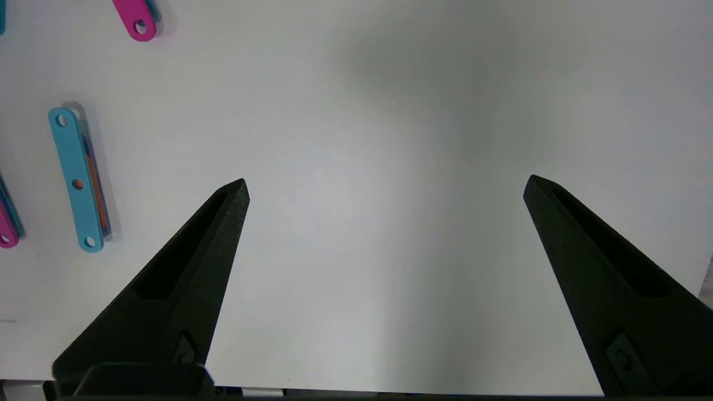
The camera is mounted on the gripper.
1. What is the distance between the surface at (376, 135) and the surface at (615, 193), measured point to point?
a: 6 centimetres b: 3 centimetres c: 11 centimetres d: 19 centimetres
d: 19 centimetres
2. What is the distance between the surface at (141, 132) and the surface at (654, 348), measured point to point?
a: 32 centimetres b: 53 centimetres c: 20 centimetres
a: 32 centimetres
3. What is the distance between the surface at (665, 43) and the surface at (156, 169), measured point to point?
a: 62 centimetres b: 39 centimetres
b: 39 centimetres
